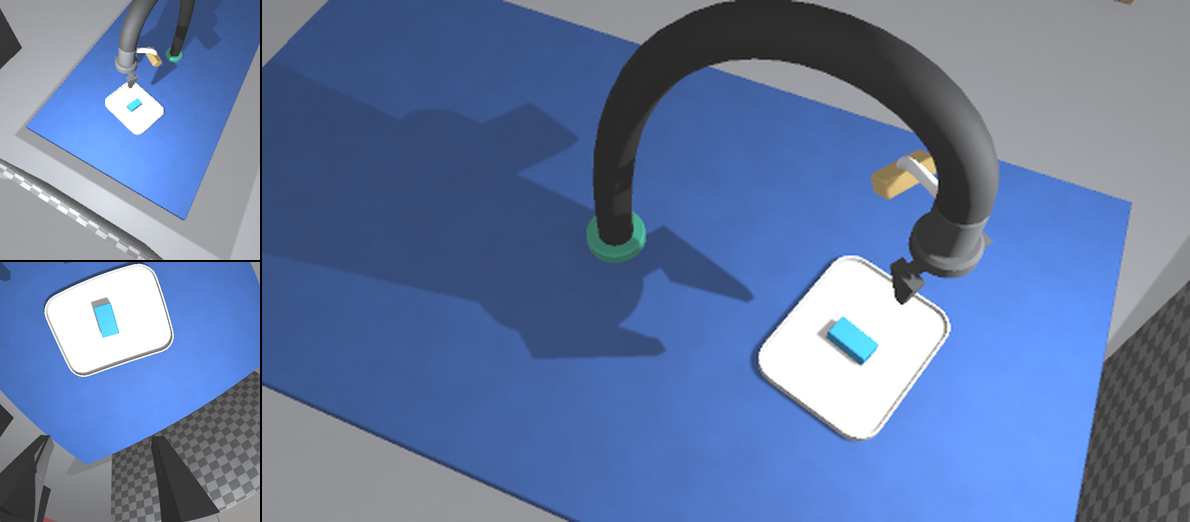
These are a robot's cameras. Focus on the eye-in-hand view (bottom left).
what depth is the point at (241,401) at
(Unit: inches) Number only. 21.1
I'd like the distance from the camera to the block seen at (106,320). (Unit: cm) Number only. 28.7
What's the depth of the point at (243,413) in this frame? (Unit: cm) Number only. 49.6
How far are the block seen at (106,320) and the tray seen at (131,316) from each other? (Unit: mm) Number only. 56
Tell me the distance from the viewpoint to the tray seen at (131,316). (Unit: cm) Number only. 30.7
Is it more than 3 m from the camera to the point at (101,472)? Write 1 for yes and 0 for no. 0
